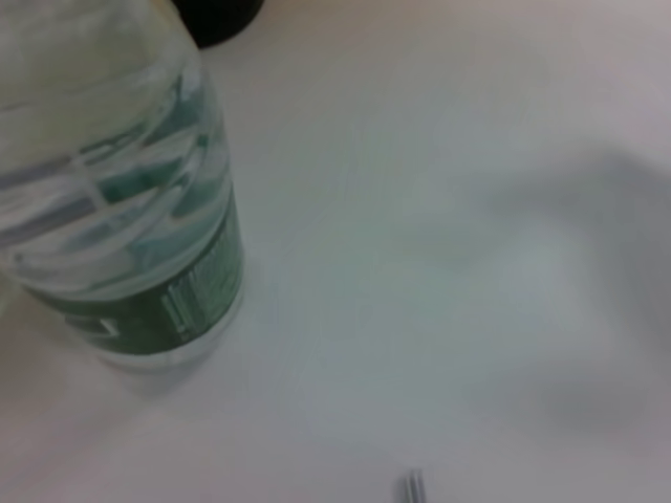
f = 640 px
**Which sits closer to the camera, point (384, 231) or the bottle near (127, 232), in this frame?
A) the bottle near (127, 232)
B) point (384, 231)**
A

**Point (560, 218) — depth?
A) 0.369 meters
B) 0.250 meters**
B

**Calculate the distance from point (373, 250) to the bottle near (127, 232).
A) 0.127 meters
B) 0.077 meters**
A

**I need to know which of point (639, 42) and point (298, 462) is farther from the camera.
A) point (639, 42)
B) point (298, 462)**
A

